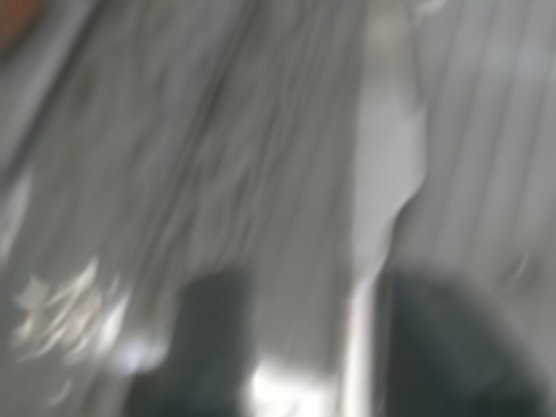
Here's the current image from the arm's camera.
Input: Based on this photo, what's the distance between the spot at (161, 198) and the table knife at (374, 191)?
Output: ~2.5 in
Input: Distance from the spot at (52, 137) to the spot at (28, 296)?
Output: ~1.4 in
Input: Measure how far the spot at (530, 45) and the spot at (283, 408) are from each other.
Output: ~5.5 in
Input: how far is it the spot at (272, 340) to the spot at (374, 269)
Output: ~1.4 in
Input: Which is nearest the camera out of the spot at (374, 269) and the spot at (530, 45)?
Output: the spot at (374, 269)
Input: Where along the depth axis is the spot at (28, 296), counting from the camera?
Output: ~6.3 in
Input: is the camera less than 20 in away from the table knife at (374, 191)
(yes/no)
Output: yes
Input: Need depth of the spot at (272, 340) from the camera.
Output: ~7.9 in
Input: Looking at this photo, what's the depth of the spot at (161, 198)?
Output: ~8.8 in
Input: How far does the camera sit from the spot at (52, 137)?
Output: ~6.1 in
